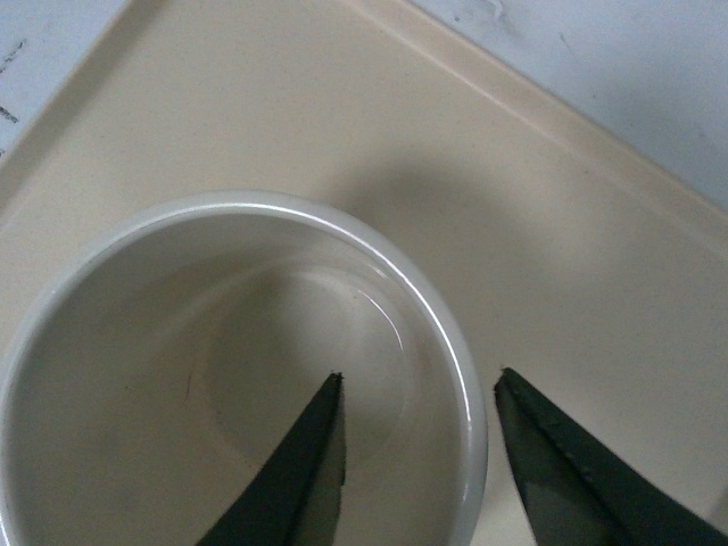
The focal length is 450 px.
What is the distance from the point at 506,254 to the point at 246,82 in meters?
0.122

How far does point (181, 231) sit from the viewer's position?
9.1 cm

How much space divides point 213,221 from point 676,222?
0.541ft

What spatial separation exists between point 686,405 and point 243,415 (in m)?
0.160

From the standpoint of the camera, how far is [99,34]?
17.2 cm

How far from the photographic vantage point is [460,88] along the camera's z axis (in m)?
0.174

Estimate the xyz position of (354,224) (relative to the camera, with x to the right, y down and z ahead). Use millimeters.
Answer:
(-2, -10, 87)

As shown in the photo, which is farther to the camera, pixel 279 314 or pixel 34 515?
pixel 279 314

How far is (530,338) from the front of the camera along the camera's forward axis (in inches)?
6.56

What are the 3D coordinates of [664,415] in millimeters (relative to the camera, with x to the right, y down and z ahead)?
(109, 50, 163)

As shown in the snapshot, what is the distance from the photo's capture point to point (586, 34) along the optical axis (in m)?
0.177

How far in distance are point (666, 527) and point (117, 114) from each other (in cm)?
20.5

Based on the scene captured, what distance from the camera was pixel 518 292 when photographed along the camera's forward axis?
0.168m

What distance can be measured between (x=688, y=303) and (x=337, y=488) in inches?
5.87

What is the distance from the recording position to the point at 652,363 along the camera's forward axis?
6.47 inches

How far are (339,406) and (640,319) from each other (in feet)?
0.431

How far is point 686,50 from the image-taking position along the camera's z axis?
17.5cm

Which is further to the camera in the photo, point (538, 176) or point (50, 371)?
point (538, 176)

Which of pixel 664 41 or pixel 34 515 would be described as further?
pixel 664 41

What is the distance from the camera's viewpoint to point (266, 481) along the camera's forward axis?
0.070 metres

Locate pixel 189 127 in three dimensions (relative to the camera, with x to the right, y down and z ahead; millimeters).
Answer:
(-69, -59, 178)
